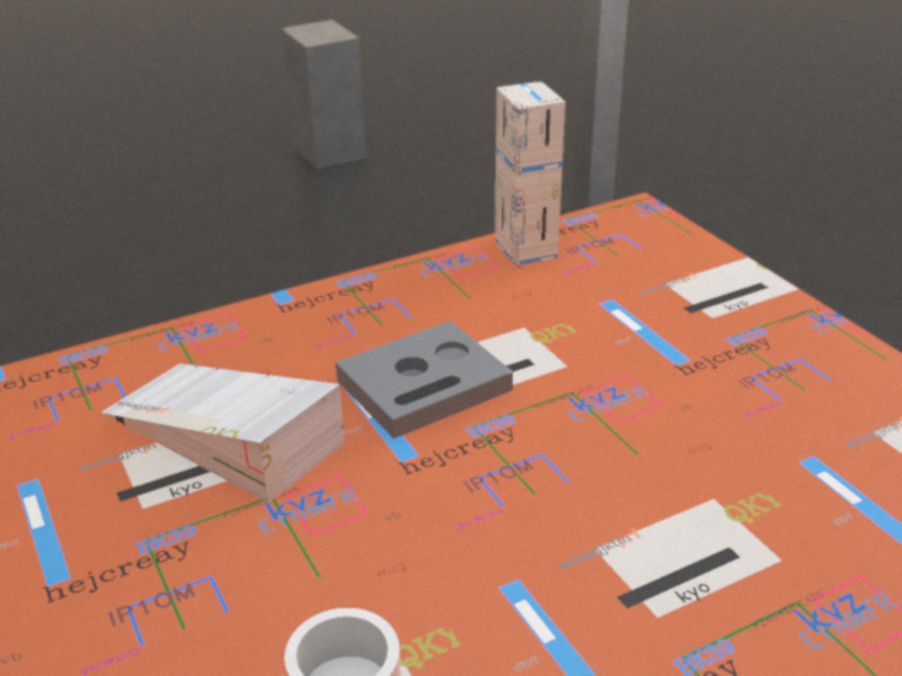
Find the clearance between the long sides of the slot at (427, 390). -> 1.1 cm.
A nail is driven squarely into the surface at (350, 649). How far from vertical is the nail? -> 88°.
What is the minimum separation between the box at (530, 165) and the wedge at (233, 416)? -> 23.5 cm.
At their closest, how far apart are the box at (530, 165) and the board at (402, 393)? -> 11.0 cm.
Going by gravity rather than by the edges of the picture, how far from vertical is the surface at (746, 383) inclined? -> 90°.
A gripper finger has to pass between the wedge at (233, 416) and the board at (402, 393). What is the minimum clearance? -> 2.6 cm.
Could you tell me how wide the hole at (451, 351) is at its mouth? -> 2.2 cm.
